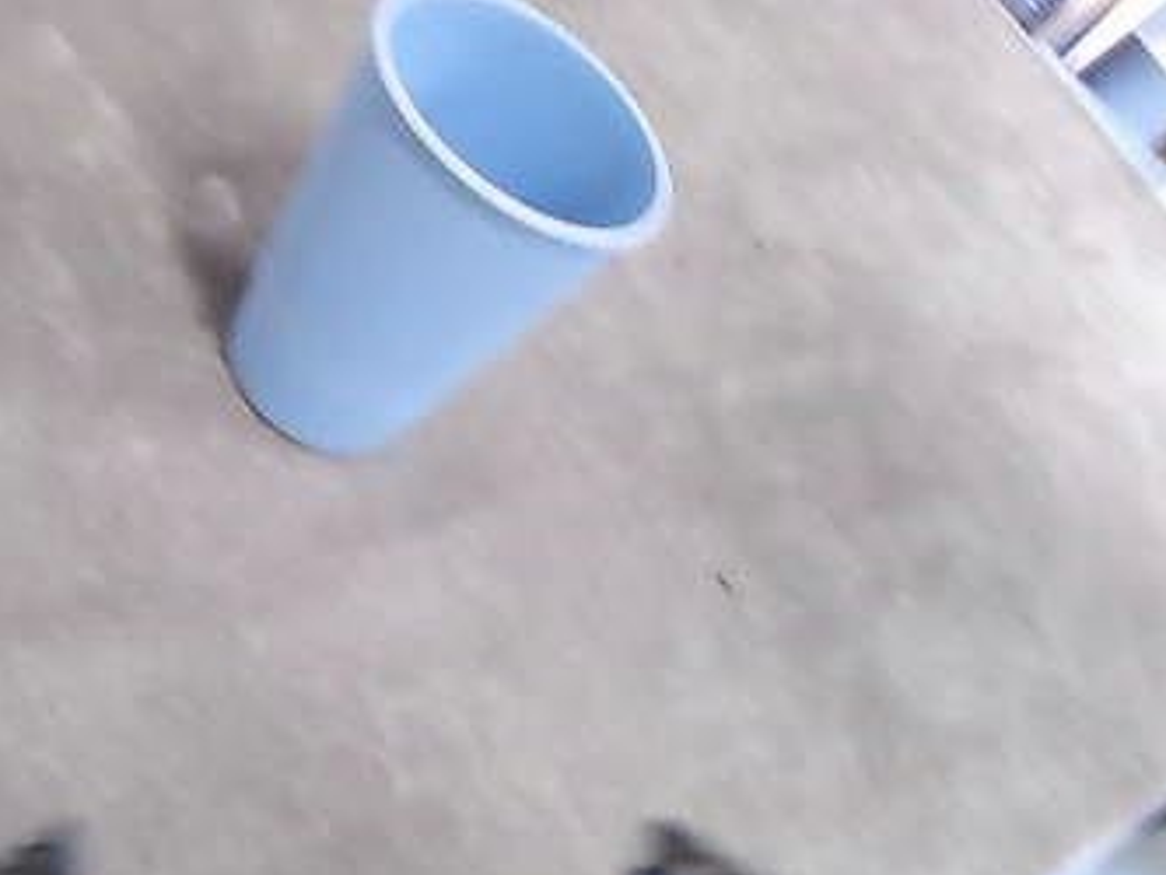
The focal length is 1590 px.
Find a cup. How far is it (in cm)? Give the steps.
Location: (365, 344)
Edge pixels: (364, 448), (559, 25)
Size in the image = √((559 - 364)² + (448 - 25)²) = 466 px
Physical size ≈ 11.8 cm
Depth = focal length · physical size / size in the image = 1590 · 11.8 / 466 = 40.3 cm
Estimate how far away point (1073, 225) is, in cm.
78.2
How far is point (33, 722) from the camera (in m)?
0.346
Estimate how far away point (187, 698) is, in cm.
37.0
